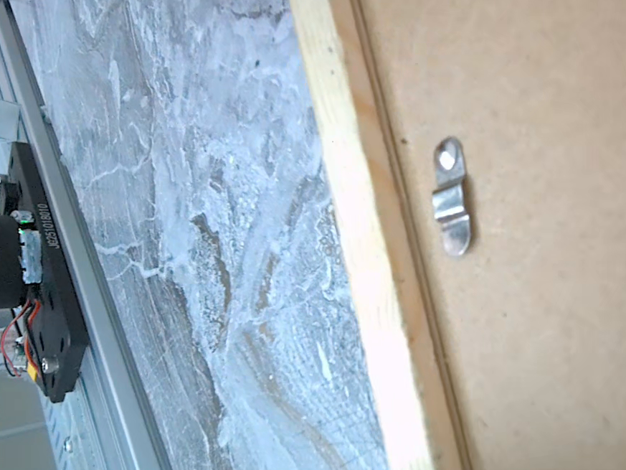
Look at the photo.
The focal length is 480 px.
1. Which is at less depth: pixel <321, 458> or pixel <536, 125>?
Pretty sure it's pixel <536, 125>.
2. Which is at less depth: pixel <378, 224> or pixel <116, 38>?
Pretty sure it's pixel <378, 224>.
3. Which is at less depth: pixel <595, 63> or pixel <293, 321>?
Pretty sure it's pixel <595, 63>.
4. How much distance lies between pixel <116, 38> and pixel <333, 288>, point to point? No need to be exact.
Straight line: 8 inches.
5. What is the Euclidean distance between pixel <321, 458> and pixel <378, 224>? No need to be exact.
approx 3 inches
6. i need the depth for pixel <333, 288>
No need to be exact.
It's roughly 6 inches from the lens.
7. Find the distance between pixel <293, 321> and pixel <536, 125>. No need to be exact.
About 4 inches.
